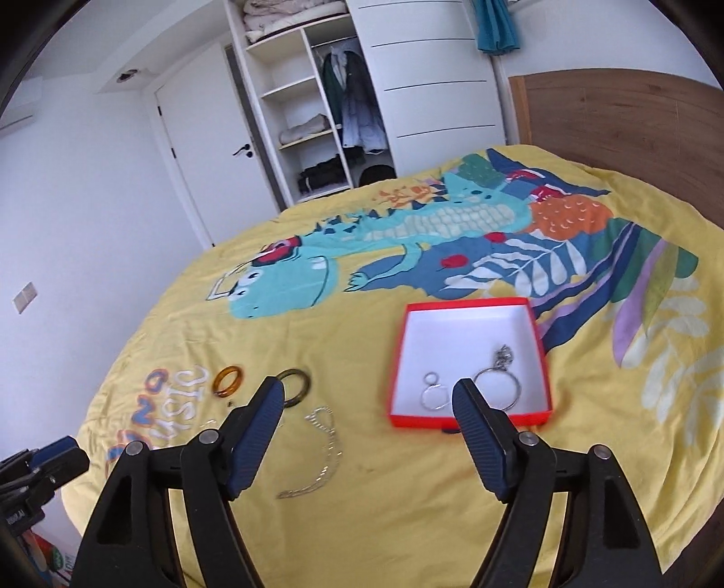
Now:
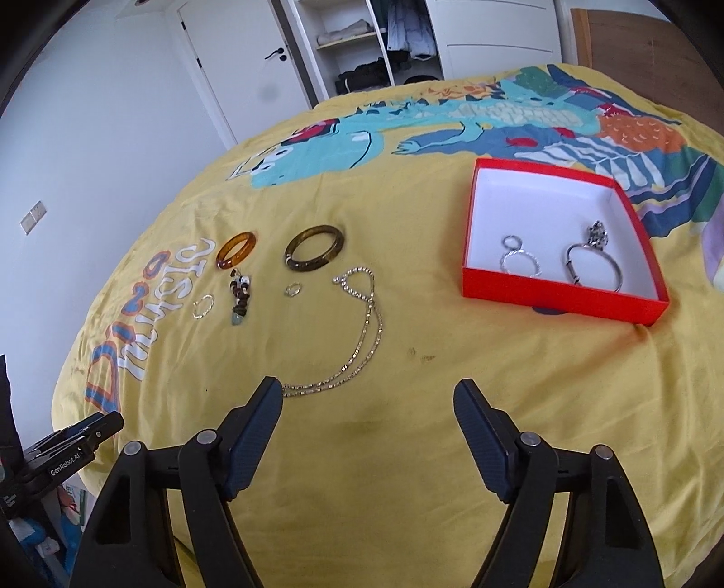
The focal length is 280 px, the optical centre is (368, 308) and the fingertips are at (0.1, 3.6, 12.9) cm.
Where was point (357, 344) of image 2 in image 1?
[325, 464]
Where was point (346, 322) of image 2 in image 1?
[316, 448]
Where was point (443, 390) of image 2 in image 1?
[379, 490]
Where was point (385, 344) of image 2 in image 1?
[343, 463]
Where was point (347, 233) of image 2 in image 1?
[312, 377]
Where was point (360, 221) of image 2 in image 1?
[321, 366]
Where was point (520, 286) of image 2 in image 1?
[431, 421]
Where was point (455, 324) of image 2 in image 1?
[387, 447]
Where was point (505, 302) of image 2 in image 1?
[423, 428]
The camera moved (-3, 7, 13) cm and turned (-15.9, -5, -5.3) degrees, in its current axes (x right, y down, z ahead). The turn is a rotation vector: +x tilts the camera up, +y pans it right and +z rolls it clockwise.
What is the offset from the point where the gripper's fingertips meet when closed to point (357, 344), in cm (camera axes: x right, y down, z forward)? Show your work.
In image 1: (325, 464)
Lens distortion: too large to triangulate
Depth ≈ 23.5 cm
Right of the camera = (x − centre x) × depth ÷ focal length = (357 − 368) × 23.5 ÷ 280 = -0.9 cm
Down from the camera = (y − centre y) × depth ÷ focal length = (344 − 308) × 23.5 ÷ 280 = 3.0 cm
From the fingertips = (right, down, depth) − fingertips = (-0.9, 3.0, 23.5) − (0.1, 3.6, 12.9) = (-1.0, -0.6, 10.6) cm
Between the fingers? no
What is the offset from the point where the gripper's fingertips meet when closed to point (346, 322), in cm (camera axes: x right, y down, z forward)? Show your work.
In image 1: (316, 448)
Lens distortion: too large to triangulate
Depth ≈ 25.3 cm
Right of the camera = (x − centre x) × depth ÷ focal length = (346 − 368) × 25.3 ÷ 280 = -2.0 cm
Down from the camera = (y − centre y) × depth ÷ focal length = (322 − 308) × 25.3 ÷ 280 = 1.3 cm
From the fingertips = (right, down, depth) − fingertips = (-2.0, 1.3, 25.3) − (0.1, 3.6, 12.9) = (-2.1, -2.3, 12.4) cm
Between the fingers? no
